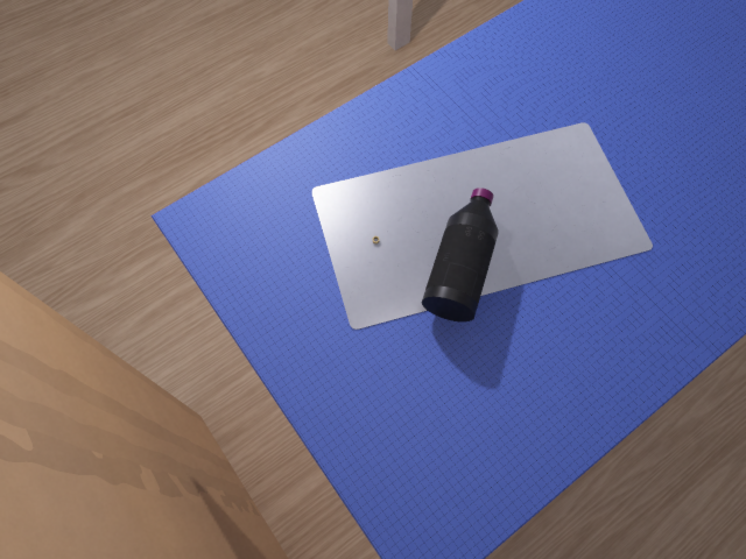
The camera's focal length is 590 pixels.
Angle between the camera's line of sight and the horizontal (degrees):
66 degrees
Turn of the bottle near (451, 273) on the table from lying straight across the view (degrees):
71 degrees
